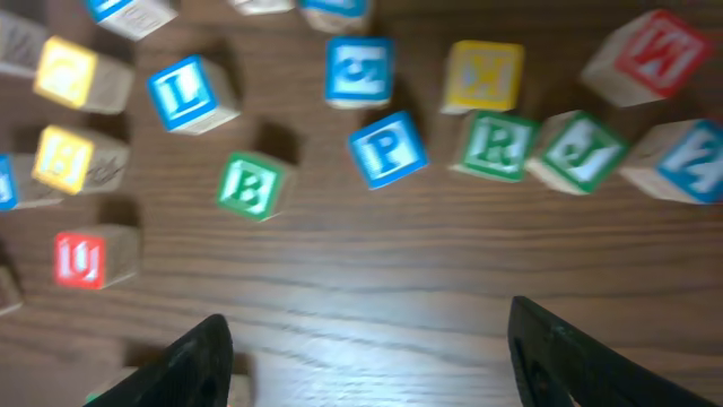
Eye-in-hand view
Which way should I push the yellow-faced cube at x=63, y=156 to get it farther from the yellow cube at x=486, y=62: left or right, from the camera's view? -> left
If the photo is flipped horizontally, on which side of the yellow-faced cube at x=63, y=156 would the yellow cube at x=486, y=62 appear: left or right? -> left
